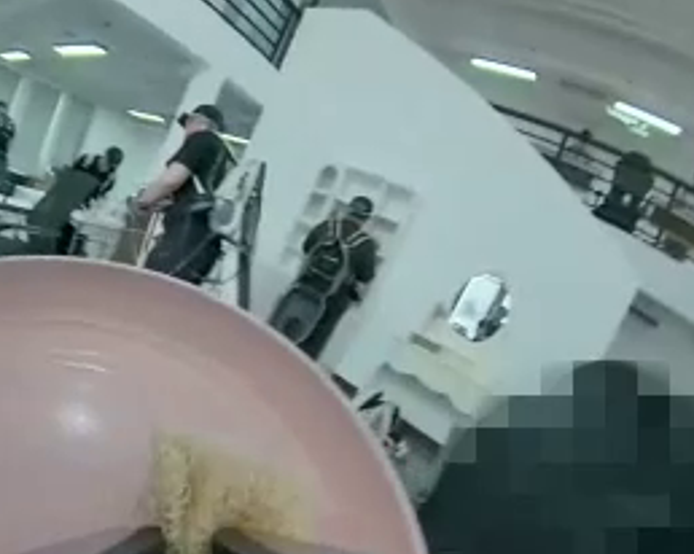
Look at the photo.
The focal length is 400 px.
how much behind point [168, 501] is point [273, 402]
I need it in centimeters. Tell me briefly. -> By about 8 centimetres.
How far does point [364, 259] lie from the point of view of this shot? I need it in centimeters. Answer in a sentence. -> It's 334 centimetres away.
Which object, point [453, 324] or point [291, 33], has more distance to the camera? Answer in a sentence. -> The more distant is point [291, 33].
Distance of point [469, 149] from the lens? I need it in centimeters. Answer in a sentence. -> Its depth is about 361 centimetres.
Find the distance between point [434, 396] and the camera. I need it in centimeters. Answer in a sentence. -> I'd estimate 321 centimetres.
